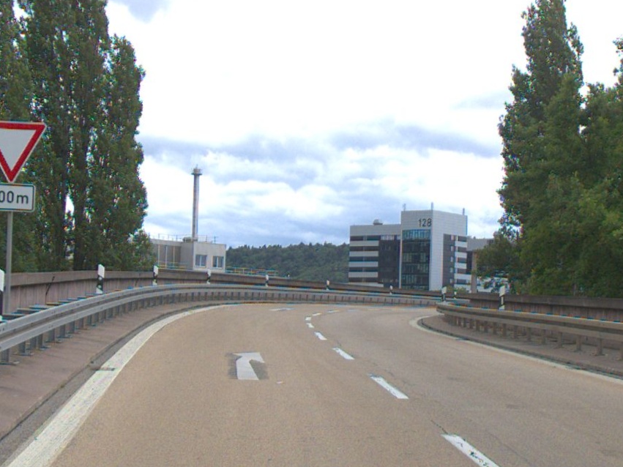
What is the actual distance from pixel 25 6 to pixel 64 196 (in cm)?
935

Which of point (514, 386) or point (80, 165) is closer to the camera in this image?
point (514, 386)

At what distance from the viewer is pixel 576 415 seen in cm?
1229

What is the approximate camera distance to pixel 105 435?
33.2 feet

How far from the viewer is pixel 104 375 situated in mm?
15098

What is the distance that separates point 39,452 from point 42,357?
6413 millimetres

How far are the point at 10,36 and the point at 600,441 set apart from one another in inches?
1776

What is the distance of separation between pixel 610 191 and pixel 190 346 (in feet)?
49.9

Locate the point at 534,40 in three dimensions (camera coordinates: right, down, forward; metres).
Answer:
(10.72, -8.83, 56.91)

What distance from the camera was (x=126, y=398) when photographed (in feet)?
41.7

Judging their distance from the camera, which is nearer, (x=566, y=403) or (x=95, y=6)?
(x=566, y=403)

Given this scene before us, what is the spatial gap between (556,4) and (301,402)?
1786 inches

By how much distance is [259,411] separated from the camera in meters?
12.0

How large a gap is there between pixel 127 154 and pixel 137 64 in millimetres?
4823

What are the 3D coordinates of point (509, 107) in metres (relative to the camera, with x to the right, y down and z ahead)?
(9.38, -5.70, 55.90)

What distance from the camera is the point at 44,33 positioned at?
58.7 m

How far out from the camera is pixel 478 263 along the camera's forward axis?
5556 centimetres

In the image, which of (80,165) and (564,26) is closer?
(564,26)

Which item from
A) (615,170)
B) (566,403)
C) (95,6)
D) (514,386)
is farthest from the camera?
(95,6)

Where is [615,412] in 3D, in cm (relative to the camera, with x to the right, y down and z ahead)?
(328, 184, 1269)

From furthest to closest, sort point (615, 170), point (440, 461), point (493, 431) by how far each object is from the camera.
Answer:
point (615, 170) > point (493, 431) > point (440, 461)

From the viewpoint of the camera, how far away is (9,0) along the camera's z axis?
169ft

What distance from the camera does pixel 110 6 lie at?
60.6 metres
